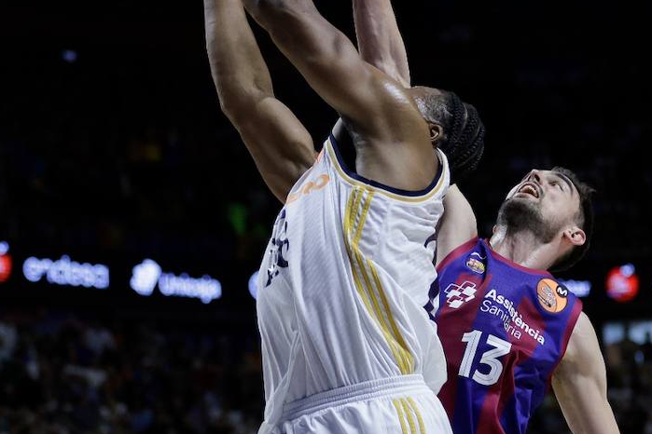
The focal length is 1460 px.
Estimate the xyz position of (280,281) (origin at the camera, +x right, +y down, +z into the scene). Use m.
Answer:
(-0.11, 0.15, 3.42)

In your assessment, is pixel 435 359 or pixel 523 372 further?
pixel 523 372

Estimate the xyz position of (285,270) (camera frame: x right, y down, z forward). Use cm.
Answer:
(-9, 12, 341)

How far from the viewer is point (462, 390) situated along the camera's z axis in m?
4.29

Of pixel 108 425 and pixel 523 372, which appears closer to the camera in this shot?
pixel 523 372

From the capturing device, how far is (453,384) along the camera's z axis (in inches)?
169

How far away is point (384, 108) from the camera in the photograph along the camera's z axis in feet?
11.0

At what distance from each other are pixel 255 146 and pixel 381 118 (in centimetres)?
65

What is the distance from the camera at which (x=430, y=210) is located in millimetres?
3444

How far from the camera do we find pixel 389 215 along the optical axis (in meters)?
3.37

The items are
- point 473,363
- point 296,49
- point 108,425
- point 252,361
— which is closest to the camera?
point 296,49

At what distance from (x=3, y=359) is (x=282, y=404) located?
1272 centimetres

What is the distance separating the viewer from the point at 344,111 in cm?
338

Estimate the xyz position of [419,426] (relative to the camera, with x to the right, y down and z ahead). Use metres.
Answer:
(0.21, 0.47, 3.31)

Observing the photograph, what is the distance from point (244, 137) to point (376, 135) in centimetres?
72

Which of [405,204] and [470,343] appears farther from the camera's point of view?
[470,343]

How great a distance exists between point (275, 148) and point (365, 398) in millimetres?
856

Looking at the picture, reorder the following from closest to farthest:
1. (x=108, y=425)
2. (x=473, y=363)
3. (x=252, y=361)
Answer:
(x=473, y=363)
(x=108, y=425)
(x=252, y=361)

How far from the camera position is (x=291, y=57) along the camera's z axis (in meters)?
3.36

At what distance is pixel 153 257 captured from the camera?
18776 mm

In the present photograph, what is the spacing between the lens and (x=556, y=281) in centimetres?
468

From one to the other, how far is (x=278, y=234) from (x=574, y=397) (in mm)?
1471

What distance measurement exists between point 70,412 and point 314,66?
41.8 ft
